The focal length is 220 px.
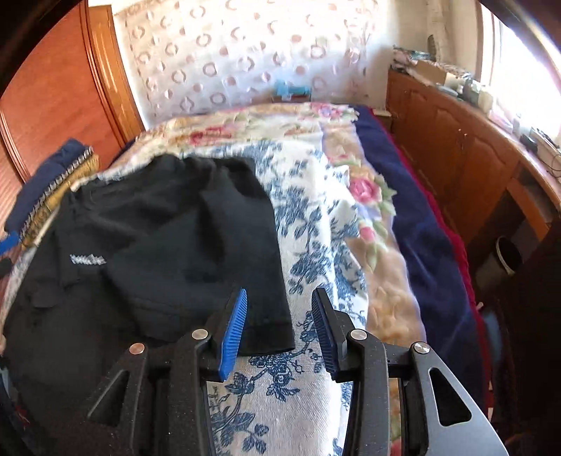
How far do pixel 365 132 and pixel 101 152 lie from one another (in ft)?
4.72

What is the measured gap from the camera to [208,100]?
170.2cm

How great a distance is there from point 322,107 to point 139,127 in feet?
5.82

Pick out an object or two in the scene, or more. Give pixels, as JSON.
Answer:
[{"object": "T-shirt", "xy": [158, 228]}, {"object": "bin", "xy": [508, 260]}, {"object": "blue-and-white floral cloth", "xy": [316, 218]}]

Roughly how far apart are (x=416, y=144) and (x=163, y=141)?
5.327 ft

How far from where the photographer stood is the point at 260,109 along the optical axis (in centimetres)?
111.0

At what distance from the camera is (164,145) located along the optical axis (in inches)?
39.01

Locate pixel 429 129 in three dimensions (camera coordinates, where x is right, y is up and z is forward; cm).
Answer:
(95.4, 69.9, 102.6)

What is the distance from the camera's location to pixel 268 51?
1.35 meters

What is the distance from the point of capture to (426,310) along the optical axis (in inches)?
12.99

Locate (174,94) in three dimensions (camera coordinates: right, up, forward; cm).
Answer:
(-98.7, 140.0, 161.7)

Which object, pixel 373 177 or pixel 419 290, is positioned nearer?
pixel 419 290

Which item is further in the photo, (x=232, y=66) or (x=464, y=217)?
(x=232, y=66)

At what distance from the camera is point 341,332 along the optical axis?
0.256ft

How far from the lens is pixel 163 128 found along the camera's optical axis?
3.777 ft

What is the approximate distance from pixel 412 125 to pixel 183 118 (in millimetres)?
1589

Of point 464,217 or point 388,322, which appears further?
point 464,217

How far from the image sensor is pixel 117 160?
0.95 meters
